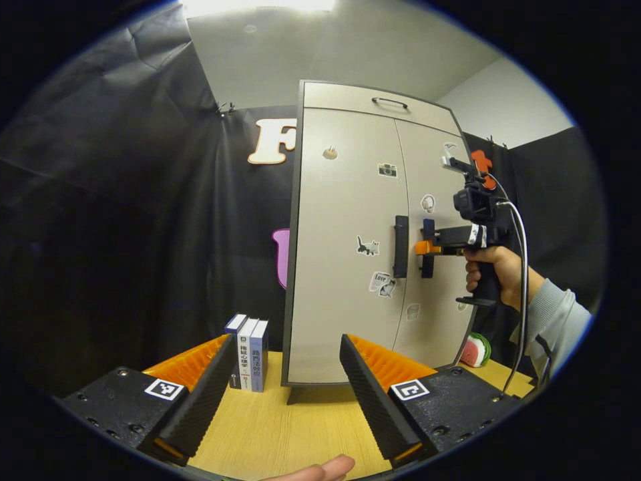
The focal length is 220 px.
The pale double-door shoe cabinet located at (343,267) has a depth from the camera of 44.5cm.
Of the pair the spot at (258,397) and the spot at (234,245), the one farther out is the spot at (234,245).
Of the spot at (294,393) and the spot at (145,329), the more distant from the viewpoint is the spot at (294,393).
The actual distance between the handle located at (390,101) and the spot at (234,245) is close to 87.2cm.
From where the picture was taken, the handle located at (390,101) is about 49.2cm away.
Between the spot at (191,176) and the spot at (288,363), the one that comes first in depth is the spot at (288,363).
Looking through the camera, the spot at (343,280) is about 44.4cm away.
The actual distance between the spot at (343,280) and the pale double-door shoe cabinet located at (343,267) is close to 3.1cm.
